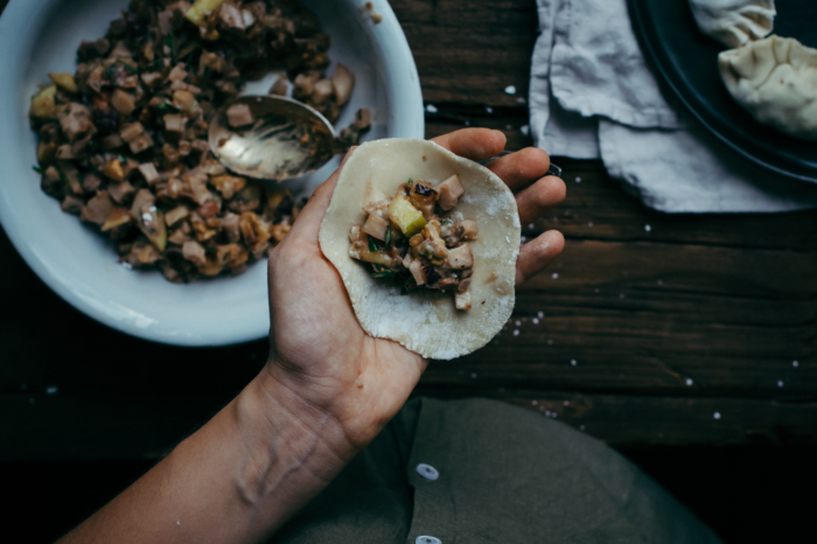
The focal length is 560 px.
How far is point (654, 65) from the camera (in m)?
0.29
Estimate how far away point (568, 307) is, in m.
0.32
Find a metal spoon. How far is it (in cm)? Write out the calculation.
Pixel: (272, 138)
Edges: (209, 136), (334, 141)
Size in pixels = sqrt((334 - 209)^2 + (141 - 136)^2) = 125 px
Physical size ≈ 6.1 cm
Distance from the camera = focal length * physical size / size in pixels = 560 * 6.1 / 125 = 27.3 cm
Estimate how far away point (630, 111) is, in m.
0.30
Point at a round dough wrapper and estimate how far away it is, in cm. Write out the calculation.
Pixel: (427, 307)
Edges: (376, 141), (472, 351)
Size in pixels = sqrt((472 - 376)^2 + (351 - 141)^2) = 231 px
Physical size ≈ 10.1 cm
Distance from the camera = focal length * physical size / size in pixels = 560 * 10.1 / 231 = 24.5 cm
